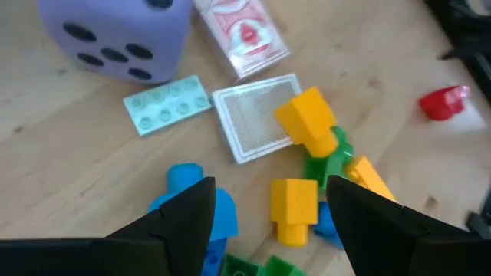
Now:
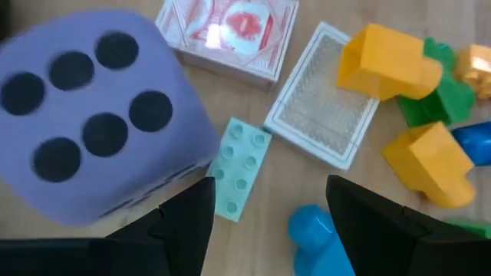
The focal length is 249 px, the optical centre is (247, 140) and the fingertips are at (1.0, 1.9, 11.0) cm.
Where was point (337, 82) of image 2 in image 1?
[275, 110]
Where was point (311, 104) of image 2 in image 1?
[250, 108]
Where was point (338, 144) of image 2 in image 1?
[247, 145]
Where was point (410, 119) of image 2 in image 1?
[304, 175]
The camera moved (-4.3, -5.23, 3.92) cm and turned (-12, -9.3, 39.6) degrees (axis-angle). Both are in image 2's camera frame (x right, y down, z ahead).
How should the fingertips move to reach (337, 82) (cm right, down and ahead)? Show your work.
Same point in image 1: (275, 110)
Lens distortion: small
With the camera's turn undone = (275, 110) rotated by (12, 9.3, -39.6) degrees = (270, 31)
Parallax in x = 270 - 337 = -67 px
Pixels from centre = 270 - 247 = 23 px
Depth = (focal length · move right - pixels from centre · move ahead) / parallax = (249 · (-4.3) - 23 · 3.92) / (-67) = (-1070.7 - 90.16) / (-67) = -1160.86 / (-67) = 17.3 cm
Right of the camera = (x - centre x) · depth / focal length = (337 - 247) · 17.3 / 249 = 6.3 cm
Down from the camera = (y - centre y) · depth / focal length = (82 - 140) · 17.3 / 249 = -4.0 cm
Offset = (right, down, depth) - fingertips = (6.3, -4.0, 17.3) - (1.0, 1.9, 11.0) = (5.3, -5.9, 6.3) cm
Would closing now pinch that exact spot? no
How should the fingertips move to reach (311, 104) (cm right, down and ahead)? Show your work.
Same point in image 1: (250, 108)
Lens distortion: small
With the camera's turn undone = (250, 108) rotated by (12, 9.3, -39.6) degrees = (248, 48)
Parallax in x = 248 - 311 = -63 px
Pixels from centre = 248 - 247 = 1 px
Depth = (focal length · move right - pixels from centre · move ahead) / parallax = (249 · (-4.3) - 1 · 3.92) / (-63) = (-1070.7 - 3.92) / (-63) = -1074.62 / (-63) = 17.1 cm
Right of the camera = (x - centre x) · depth / focal length = (311 - 247) · 17.1 / 249 = 4.4 cm
Down from the camera = (y - centre y) · depth / focal length = (104 - 140) · 17.1 / 249 = -2.5 cm
Offset = (right, down, depth) - fingertips = (4.4, -2.5, 17.1) - (1.0, 1.9, 11.0) = (3.4, -4.4, 6.1) cm
Would closing now pinch that exact spot? no
